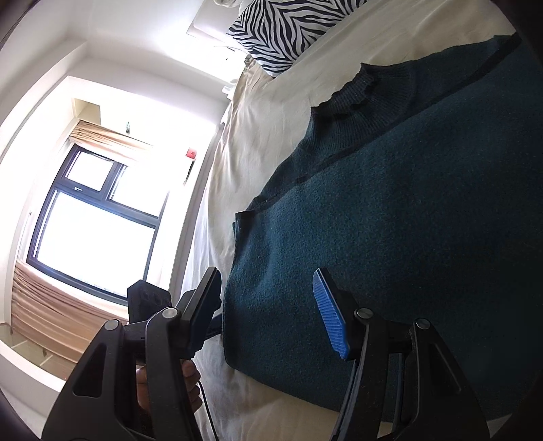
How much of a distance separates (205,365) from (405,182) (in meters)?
0.430

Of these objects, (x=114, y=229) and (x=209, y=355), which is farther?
(x=114, y=229)

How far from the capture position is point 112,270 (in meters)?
1.788

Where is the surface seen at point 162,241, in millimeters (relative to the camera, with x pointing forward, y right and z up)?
(2047, -1095, -240)

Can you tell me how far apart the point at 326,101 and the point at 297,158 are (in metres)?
0.093

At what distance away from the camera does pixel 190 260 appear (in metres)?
0.619

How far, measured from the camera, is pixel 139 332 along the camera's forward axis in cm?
6.5

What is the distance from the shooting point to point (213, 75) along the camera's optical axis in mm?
1652

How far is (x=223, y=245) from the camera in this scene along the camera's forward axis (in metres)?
0.421

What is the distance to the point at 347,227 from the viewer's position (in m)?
0.169

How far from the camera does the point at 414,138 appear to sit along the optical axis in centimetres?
12.8

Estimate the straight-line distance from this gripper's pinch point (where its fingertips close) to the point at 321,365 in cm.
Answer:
9.8

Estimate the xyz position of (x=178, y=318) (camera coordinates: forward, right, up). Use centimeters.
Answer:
(7.3, -3.5, -4.1)

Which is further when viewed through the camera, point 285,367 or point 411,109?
point 285,367

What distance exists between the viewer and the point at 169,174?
7.663 feet

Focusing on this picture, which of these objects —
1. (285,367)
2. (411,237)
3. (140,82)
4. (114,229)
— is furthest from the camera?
(114,229)

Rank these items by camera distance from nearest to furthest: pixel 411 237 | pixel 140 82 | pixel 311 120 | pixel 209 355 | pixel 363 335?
pixel 363 335 → pixel 411 237 → pixel 311 120 → pixel 209 355 → pixel 140 82

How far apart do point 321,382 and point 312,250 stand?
0.124 metres

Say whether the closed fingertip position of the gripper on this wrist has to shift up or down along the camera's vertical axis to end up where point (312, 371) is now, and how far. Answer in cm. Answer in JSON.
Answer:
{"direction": "down", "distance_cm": 9.6}

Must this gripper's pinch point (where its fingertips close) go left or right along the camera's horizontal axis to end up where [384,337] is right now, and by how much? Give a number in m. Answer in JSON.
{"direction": "right", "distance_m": 0.042}

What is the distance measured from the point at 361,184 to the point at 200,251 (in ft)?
1.543

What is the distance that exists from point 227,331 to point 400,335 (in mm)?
275

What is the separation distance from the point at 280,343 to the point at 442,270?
16.8cm

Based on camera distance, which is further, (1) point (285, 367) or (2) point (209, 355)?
(2) point (209, 355)

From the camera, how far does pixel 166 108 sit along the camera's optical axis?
5.491ft

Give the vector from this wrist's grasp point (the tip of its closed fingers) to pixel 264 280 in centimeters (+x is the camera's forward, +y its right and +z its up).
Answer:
(11.8, -0.2, -3.8)

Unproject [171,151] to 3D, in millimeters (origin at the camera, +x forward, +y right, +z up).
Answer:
(2305, -1156, 821)
